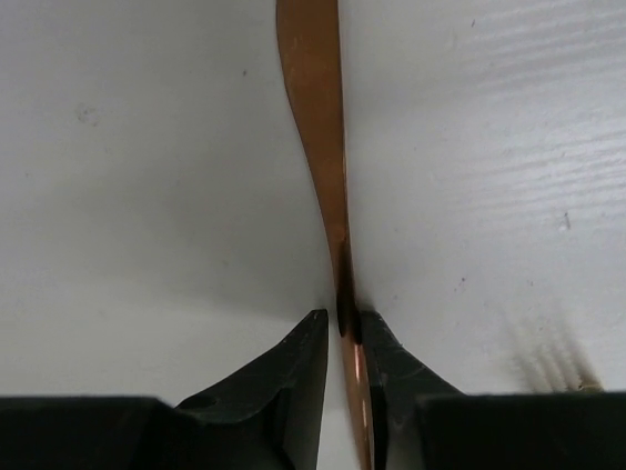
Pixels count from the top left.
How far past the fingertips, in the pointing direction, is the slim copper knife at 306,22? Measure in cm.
2.2 cm.

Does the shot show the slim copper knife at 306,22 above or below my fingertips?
Above.

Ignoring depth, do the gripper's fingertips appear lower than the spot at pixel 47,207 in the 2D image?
Yes.

